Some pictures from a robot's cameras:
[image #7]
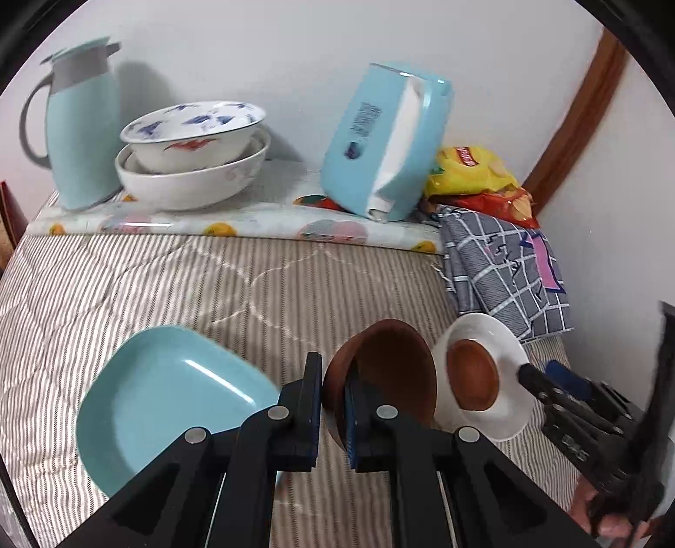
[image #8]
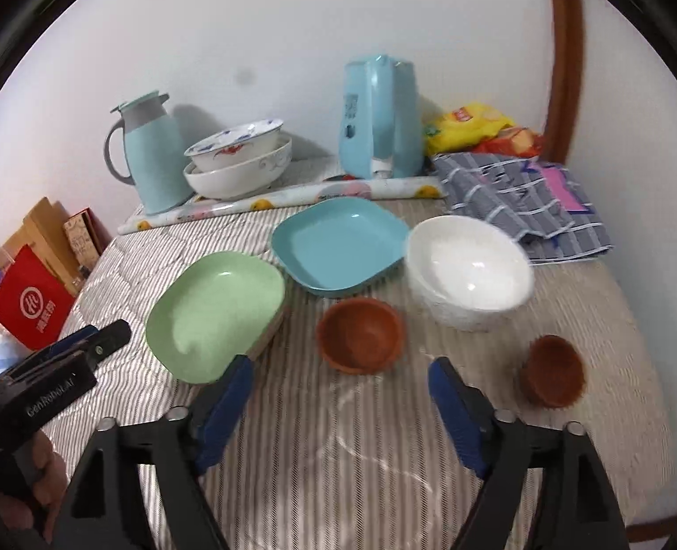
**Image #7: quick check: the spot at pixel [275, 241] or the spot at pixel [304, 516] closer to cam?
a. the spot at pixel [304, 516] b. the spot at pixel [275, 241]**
a. the spot at pixel [304, 516]

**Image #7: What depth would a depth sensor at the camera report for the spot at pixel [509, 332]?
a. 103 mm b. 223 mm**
b. 223 mm

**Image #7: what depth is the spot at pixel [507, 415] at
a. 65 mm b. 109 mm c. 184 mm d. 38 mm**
c. 184 mm

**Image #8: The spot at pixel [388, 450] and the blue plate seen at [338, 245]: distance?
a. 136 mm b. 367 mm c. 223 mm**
c. 223 mm

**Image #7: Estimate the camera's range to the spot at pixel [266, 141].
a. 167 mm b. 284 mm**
b. 284 mm

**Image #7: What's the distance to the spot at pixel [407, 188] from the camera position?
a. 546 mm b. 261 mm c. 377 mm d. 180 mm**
b. 261 mm

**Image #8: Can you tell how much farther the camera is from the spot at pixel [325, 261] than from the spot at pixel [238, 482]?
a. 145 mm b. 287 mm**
a. 145 mm

